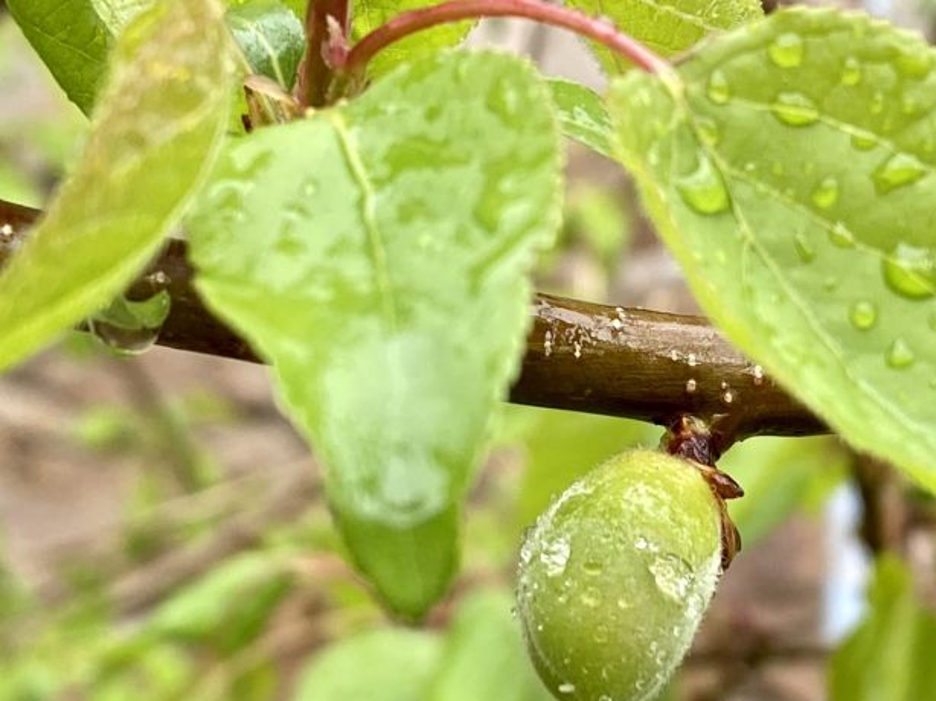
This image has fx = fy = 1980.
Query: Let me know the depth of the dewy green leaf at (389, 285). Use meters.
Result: 0.125 meters.
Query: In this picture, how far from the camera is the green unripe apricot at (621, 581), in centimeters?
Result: 14.3 centimeters.
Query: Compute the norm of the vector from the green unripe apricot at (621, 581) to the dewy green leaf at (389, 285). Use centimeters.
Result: 3.1 centimeters.
